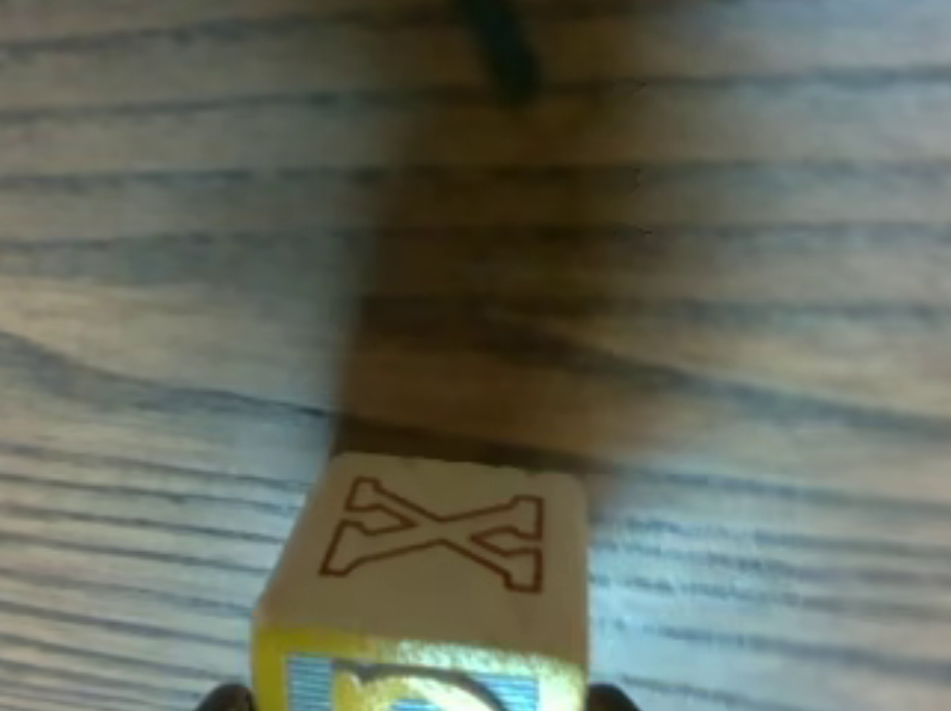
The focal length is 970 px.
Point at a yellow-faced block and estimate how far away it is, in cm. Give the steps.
Pixel: (419, 617)
Endpoints: (252, 647), (584, 684)
Size in the image = √((584 − 252)² + (684 − 647)²) = 334 px
Physical size ≈ 2.9 cm
Depth = focal length × physical size / size in the image = 970 × 2.9 / 334 = 8.4 cm
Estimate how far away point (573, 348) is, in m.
0.10
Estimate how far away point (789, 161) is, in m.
0.09
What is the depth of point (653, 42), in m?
0.09
